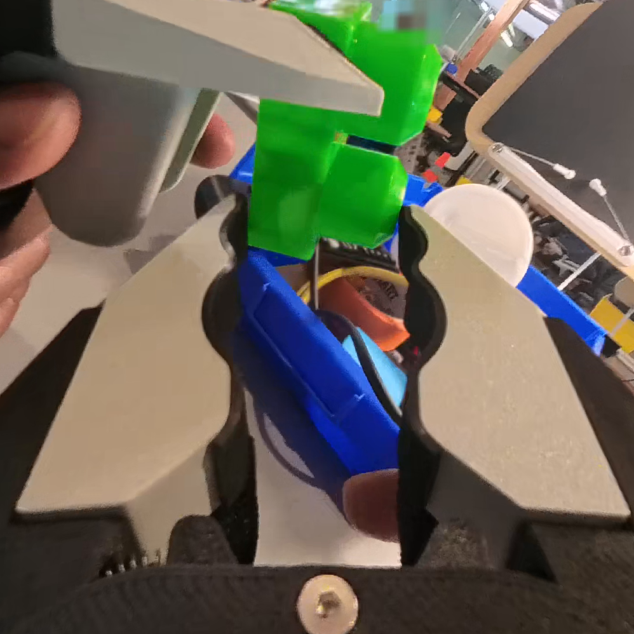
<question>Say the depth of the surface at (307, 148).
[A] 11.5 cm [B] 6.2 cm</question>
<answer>[A]</answer>
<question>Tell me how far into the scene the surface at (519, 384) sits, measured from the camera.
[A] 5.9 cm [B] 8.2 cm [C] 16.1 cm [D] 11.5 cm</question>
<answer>[B]</answer>
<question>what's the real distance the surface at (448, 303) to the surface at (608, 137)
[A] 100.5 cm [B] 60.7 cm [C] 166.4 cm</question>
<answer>[B]</answer>
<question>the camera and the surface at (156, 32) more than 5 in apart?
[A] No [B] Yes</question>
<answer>[A]</answer>
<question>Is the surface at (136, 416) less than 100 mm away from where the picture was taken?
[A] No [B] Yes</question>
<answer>[B]</answer>
